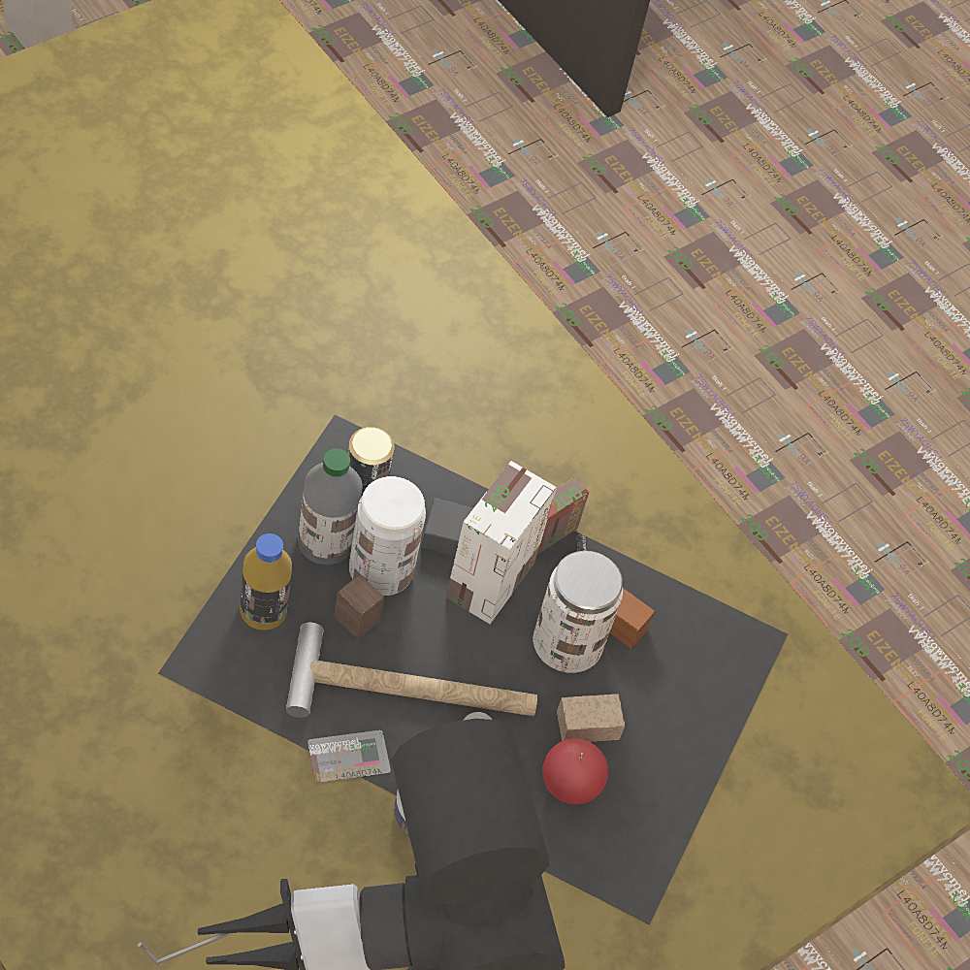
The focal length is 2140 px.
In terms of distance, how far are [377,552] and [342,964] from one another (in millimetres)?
639

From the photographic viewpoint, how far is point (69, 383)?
8.662ft

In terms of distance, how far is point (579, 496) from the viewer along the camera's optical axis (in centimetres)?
254.7

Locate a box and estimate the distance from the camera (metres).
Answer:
(591,718), 2.435 metres

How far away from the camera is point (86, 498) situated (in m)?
2.552

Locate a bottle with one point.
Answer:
[329,509]

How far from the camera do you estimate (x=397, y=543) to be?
242.9 centimetres

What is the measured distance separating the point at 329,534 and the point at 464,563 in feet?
0.532

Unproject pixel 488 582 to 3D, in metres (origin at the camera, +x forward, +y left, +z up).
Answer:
(2.464, -0.004, -0.112)

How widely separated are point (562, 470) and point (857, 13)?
6.494 ft

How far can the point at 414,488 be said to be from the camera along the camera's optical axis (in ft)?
8.008

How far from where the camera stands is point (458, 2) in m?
4.154

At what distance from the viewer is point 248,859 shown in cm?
232.4

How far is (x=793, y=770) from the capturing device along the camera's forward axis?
2.475m

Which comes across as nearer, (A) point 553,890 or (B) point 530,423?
(A) point 553,890

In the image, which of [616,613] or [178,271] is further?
[178,271]

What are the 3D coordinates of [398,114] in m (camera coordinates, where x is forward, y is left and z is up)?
(3.968, 0.161, 0.685)

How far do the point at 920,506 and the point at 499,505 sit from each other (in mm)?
1406

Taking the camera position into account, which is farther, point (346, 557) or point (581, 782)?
point (346, 557)
